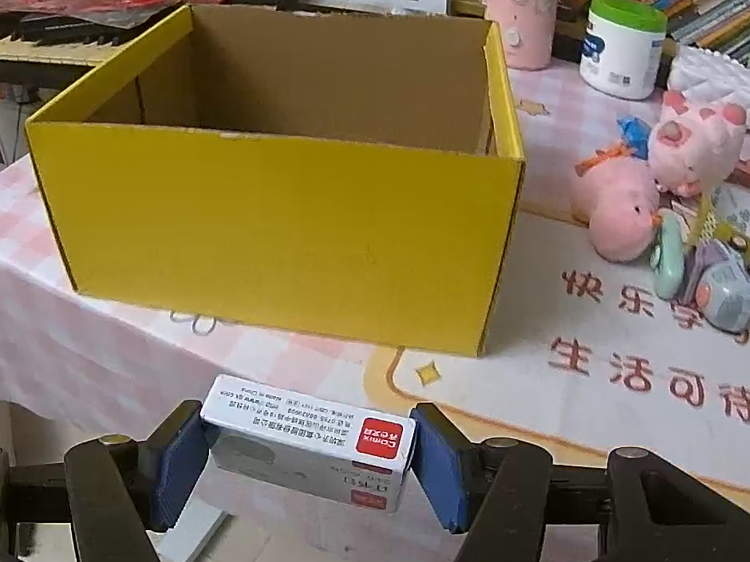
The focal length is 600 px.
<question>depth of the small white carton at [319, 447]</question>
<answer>Approximately 13 centimeters.</answer>
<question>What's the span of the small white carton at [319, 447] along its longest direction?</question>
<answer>Approximately 5 centimeters.</answer>
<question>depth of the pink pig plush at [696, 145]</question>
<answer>Approximately 38 centimeters.</answer>
